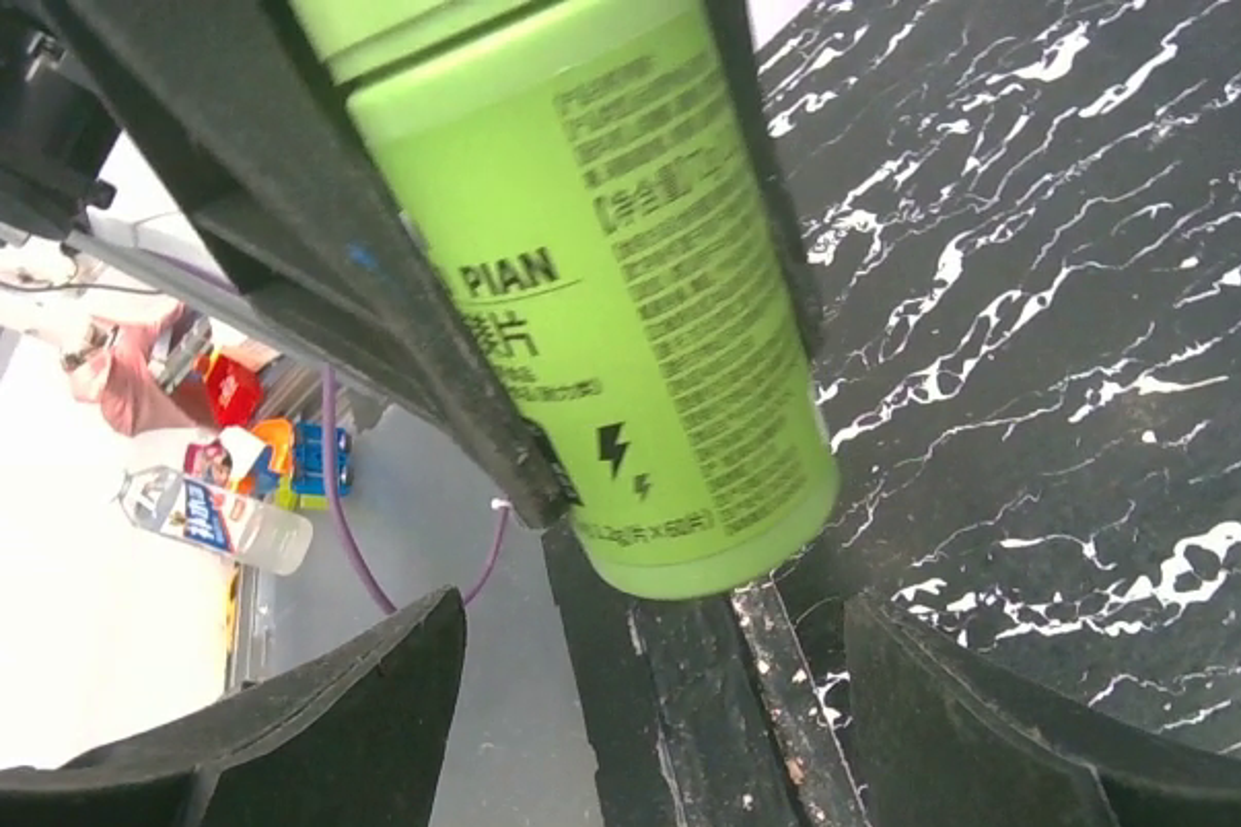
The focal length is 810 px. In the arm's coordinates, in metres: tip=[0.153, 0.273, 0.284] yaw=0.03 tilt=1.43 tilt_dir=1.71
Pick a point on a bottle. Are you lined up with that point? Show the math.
Bottle: pixel (556, 145)
Where the gripper would land if it went straight down: (651, 609)
Offset right in the picture ≈ 0.039 m, ignoring height (the point only appears left of the landing spot because of the viewpoint)
Offset up in the picture ≈ 0.028 m
Picture right, in the arm's axes = (cos(yaw), sin(yaw)) = (cos(0.03), sin(0.03)) = (1.000, 0.030)
Picture up, in the arm's axes = (-sin(yaw), cos(yaw)) = (-0.030, 1.000)
Move = offset right × picture right + offset up × picture up = 0.039 × (1.000, 0.030) + 0.028 × (-0.030, 1.000) = (0.038, 0.029) m
Goal = tip + move = (0.153, 0.273) + (0.038, 0.029) = (0.191, 0.302) m
Length of the move = √(0.038² + 0.029²) = 0.048 m
Lined up (within 0.02 m)? 0.048 ≥ 0.02, so no
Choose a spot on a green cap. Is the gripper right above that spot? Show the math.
Green cap: pixel (359, 36)
Where the gripper would land if it went straight down: (651, 609)
Offset right in the picture ≈ 0.025 m, ignoring height (the point only appears left of the landing spot because of the viewpoint)
Offset up in the picture ≈ 0.037 m
Picture right, in the arm's axes = (cos(yaw), sin(yaw)) = (cos(0.03), sin(0.03)) = (1.000, 0.030)
Picture up, in the arm's axes = (-sin(yaw), cos(yaw)) = (-0.030, 1.000)
Move = offset right × picture right + offset up × picture up = 0.025 × (1.000, 0.030) + 0.037 × (-0.030, 1.000) = (0.024, 0.038) m
Goal = tip + move = (0.153, 0.273) + (0.024, 0.038) = (0.177, 0.311) m
Length of the move = √(0.024² + 0.038²) = 0.045 m
Lined up (within 0.02 m)? 0.045 ≥ 0.02, so no
